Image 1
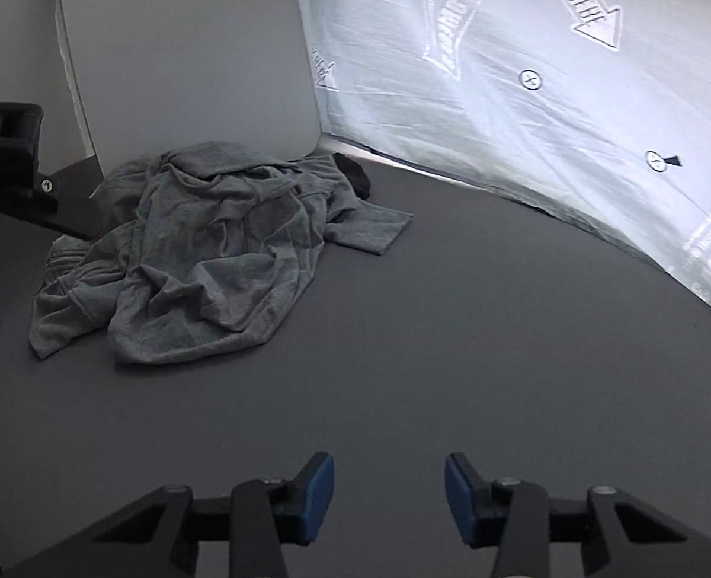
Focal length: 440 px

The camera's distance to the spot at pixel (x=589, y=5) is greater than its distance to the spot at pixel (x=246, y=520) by 32cm.
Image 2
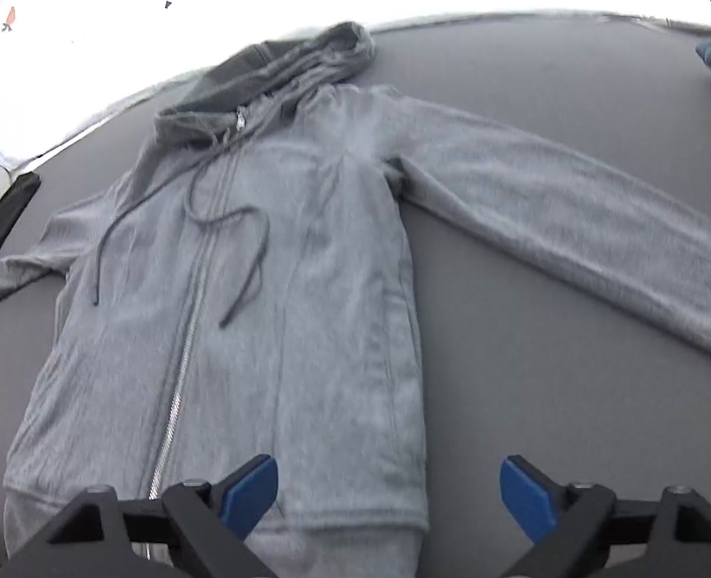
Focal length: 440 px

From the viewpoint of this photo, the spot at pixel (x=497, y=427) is 21cm away.
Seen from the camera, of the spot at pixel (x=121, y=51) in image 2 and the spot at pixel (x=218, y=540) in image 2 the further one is the spot at pixel (x=121, y=51) in image 2.
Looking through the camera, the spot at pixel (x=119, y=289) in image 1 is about 42cm away.
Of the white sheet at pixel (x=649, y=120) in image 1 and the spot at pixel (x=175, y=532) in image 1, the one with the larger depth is the white sheet at pixel (x=649, y=120) in image 1.
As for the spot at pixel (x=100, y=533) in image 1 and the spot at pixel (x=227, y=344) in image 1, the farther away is the spot at pixel (x=227, y=344) in image 1.
